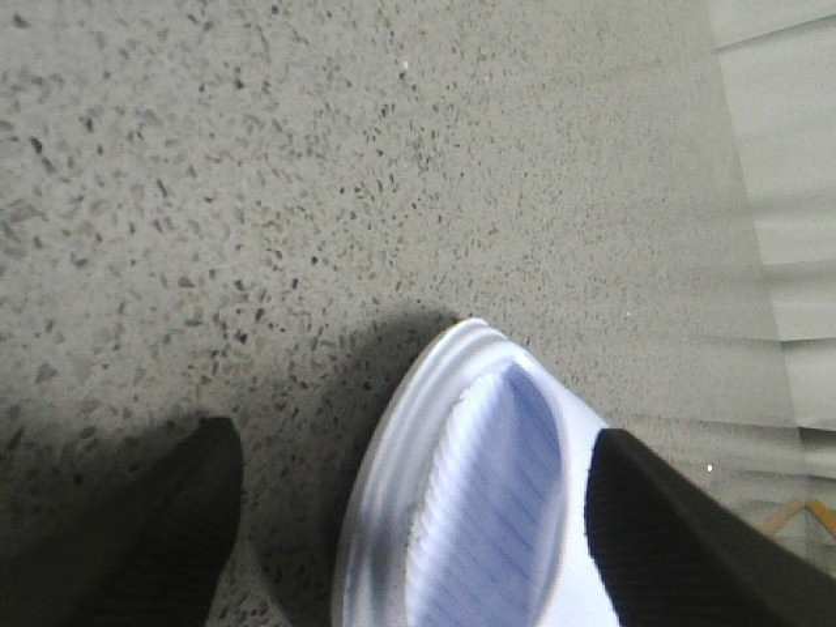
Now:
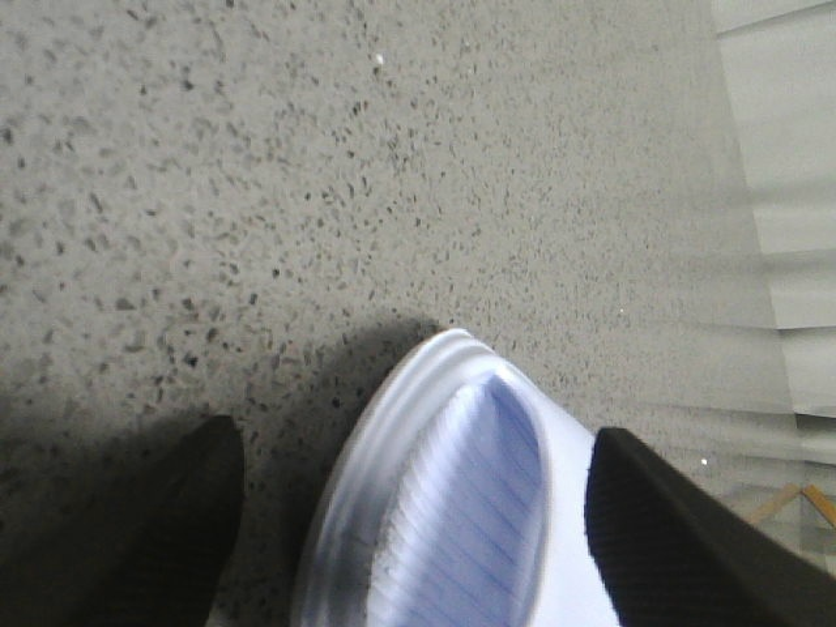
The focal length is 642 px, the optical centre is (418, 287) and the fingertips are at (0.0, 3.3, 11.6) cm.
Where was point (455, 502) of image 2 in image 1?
[476, 485]
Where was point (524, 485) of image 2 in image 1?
[540, 474]
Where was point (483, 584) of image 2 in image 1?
[503, 567]
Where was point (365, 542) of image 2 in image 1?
[400, 514]
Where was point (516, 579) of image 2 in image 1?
[534, 565]
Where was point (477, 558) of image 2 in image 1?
[497, 541]
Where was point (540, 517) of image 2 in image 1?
[557, 506]
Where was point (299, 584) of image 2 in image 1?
[341, 553]
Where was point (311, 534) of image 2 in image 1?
[351, 506]
